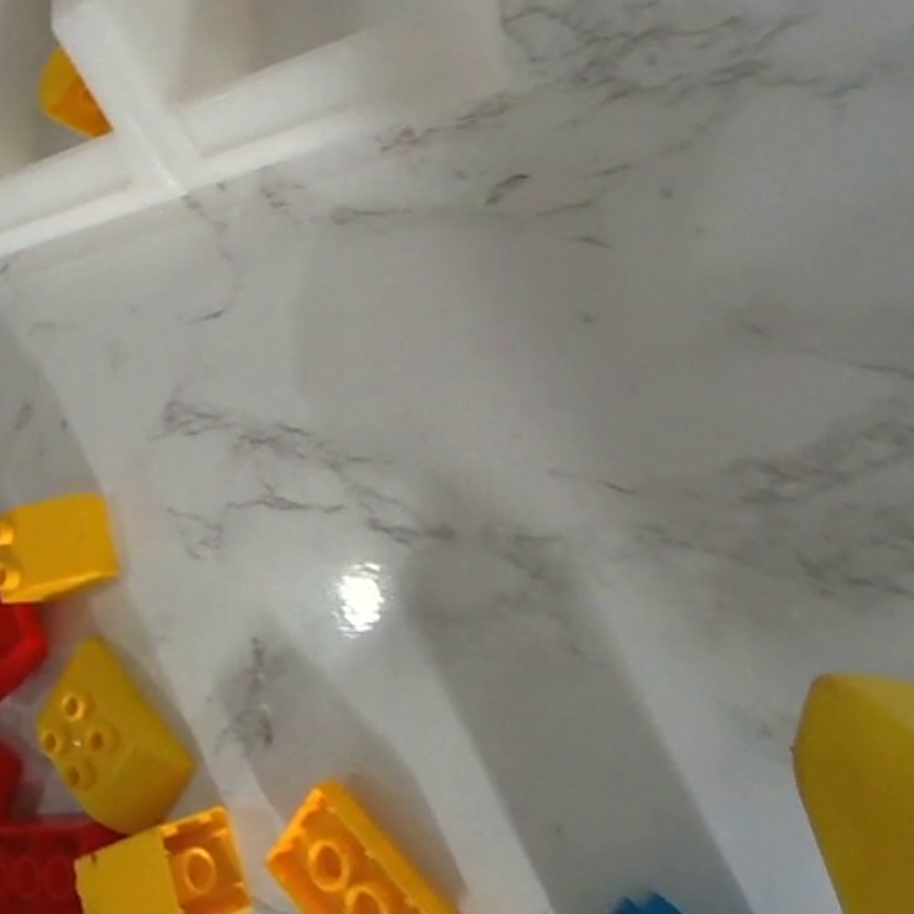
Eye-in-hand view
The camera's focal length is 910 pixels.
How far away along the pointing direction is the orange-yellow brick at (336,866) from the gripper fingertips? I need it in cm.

About 10.7 centimetres, forward only.

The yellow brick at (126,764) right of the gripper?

nope

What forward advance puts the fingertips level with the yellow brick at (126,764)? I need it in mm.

Close to 146 millimetres.

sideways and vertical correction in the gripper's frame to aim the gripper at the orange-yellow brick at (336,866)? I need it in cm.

Move the gripper 0.4 centimetres left and 16.8 centimetres down.

